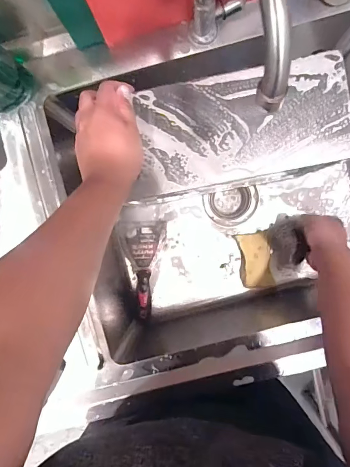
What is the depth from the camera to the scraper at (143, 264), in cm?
74.4
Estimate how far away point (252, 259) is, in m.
0.727
